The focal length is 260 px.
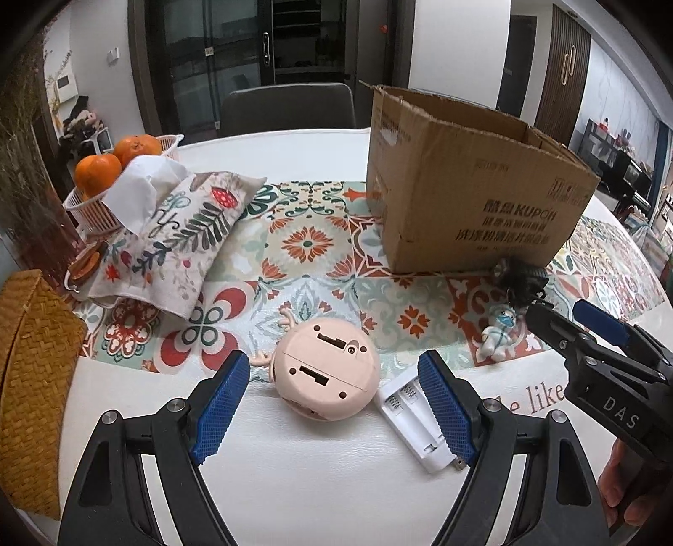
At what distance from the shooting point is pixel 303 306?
22.0 centimetres

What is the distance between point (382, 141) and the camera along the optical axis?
218 mm

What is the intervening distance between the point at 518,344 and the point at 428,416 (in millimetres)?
120

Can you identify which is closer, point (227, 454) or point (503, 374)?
point (227, 454)

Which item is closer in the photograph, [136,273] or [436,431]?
[436,431]

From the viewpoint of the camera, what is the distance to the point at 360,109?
4.426 ft

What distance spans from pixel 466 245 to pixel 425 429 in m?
0.16

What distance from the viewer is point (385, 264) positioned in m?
0.25

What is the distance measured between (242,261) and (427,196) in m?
0.19

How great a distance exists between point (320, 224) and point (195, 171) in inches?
12.27

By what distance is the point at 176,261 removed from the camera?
0.19 meters

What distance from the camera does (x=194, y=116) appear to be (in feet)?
3.84

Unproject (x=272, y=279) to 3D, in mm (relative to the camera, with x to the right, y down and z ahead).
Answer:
(-58, -6, 241)

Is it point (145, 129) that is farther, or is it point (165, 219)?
point (145, 129)

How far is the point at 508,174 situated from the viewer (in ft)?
0.50

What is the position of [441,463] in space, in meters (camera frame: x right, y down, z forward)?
(0.068, 0.113, 0.125)

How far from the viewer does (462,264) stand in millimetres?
236
